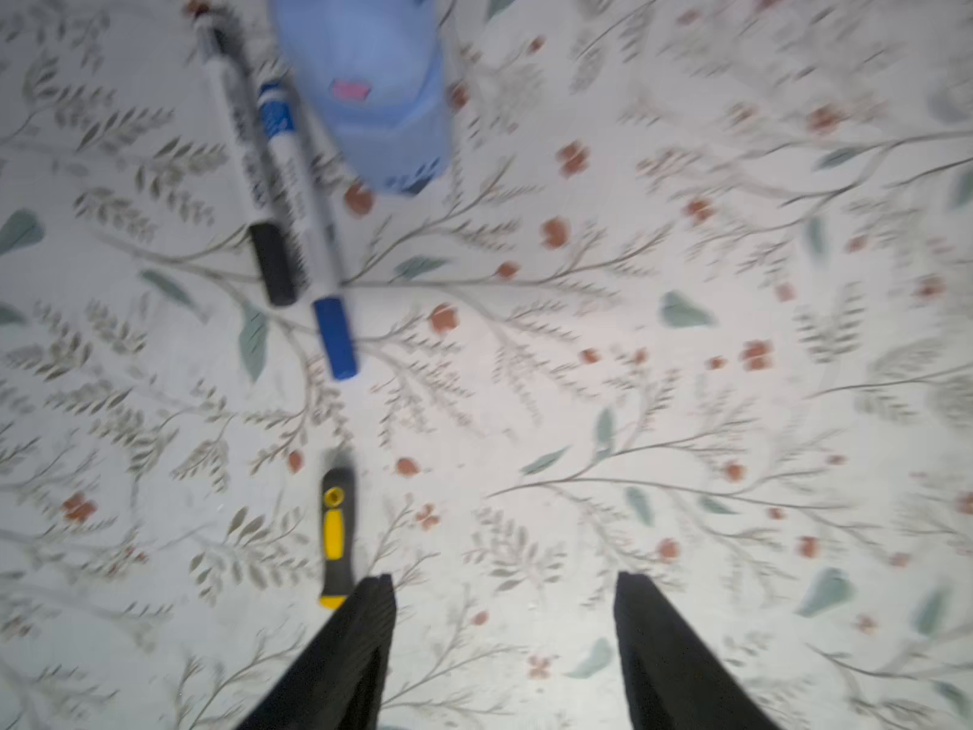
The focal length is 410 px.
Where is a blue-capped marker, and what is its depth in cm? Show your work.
Location: (318, 272)
Endpoints: (273, 82), (345, 378)
Size in the image = √((345 - 273)² + (378 - 82)²) = 305 px
Real size ≈ 14.0 cm
Distance = focal length × real size / size in the image = 410 × 14.0 / 305 = 18.8 cm
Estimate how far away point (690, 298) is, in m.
0.221
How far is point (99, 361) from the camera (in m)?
0.204
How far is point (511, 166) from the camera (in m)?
0.219
